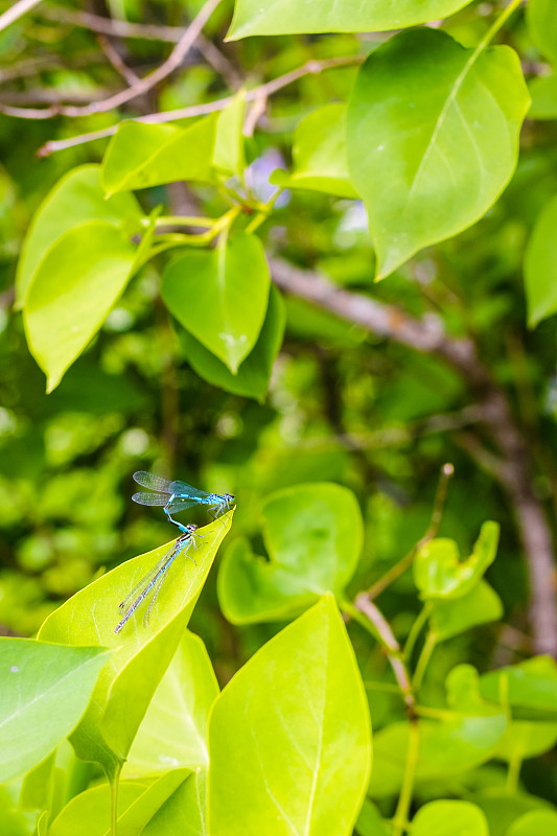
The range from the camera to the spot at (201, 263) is 322 millimetres.
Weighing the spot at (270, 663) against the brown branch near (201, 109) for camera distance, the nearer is the spot at (270, 663).
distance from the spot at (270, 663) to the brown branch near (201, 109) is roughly 227 millimetres
